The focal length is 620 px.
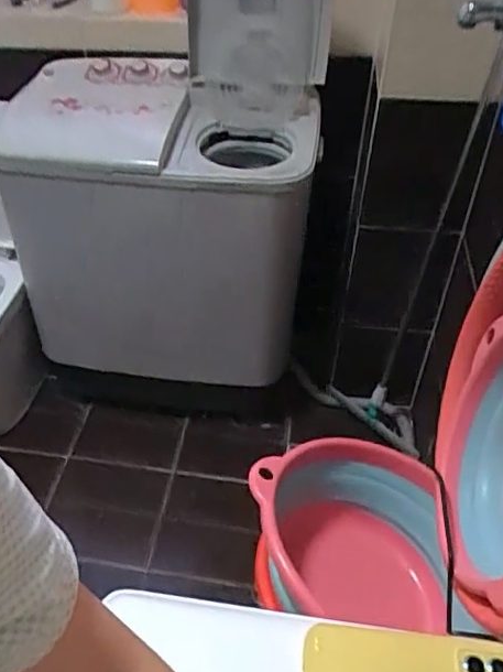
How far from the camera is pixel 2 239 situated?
1.667m

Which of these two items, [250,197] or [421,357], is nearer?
[250,197]

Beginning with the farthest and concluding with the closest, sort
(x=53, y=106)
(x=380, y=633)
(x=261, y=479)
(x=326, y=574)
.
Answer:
(x=53, y=106), (x=326, y=574), (x=261, y=479), (x=380, y=633)

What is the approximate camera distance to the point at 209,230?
150.5 cm

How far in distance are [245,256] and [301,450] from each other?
741 millimetres

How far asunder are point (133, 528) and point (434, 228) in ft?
3.747

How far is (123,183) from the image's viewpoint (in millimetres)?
1439

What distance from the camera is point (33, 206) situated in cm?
156.9

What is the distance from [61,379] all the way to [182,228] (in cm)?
68.9

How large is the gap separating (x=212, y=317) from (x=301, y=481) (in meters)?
0.839

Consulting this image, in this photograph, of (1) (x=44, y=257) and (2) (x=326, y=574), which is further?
(1) (x=44, y=257)

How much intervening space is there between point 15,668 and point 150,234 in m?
1.341

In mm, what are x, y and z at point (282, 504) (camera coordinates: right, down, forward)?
(50, 274, 1009)

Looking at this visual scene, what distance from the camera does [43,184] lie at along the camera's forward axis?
1.500m

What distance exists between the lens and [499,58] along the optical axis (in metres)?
1.198

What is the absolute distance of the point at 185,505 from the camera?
5.626 feet

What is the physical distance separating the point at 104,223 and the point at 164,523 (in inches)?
32.00

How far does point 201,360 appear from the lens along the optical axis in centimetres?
186.5

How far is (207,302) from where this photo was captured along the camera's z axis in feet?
5.610

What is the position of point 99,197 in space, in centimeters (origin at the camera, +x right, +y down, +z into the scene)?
(-35.5, -32.1, 146.2)

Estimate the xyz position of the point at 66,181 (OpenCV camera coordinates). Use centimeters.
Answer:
(-43.5, -36.2, 146.9)

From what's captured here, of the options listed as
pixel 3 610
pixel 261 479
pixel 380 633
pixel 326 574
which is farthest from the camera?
pixel 326 574
